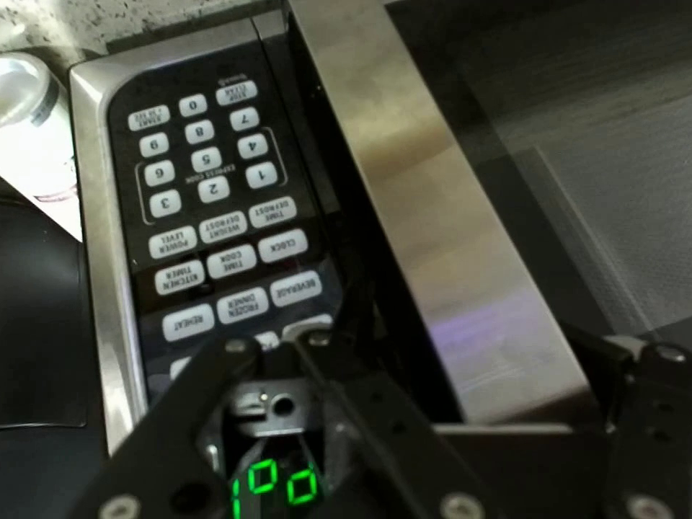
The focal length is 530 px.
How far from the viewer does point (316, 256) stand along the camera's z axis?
18.7cm

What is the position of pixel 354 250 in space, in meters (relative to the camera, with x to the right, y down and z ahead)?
(0.003, -0.003, 0.189)

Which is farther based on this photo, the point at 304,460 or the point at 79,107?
the point at 79,107

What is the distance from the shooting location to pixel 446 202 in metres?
0.151

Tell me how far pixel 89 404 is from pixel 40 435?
2.9 cm

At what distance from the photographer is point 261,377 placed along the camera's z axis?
0.114m

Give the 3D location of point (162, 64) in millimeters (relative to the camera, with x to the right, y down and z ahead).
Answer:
(-81, -86, 231)

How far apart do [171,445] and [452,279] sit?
0.269ft

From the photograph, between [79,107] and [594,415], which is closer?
[594,415]

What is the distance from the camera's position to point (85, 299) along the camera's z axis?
0.316 m

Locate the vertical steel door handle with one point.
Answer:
[437, 194]

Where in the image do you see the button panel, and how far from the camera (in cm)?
(215, 216), 19.6 cm

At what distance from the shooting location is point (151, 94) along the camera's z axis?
222 millimetres

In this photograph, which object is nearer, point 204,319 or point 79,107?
point 204,319

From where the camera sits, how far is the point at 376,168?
6.10 inches

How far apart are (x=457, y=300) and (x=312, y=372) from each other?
0.046 metres

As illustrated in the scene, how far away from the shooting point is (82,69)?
22.9cm

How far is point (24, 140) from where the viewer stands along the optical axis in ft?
0.774

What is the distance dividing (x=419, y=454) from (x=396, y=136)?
4.08 inches
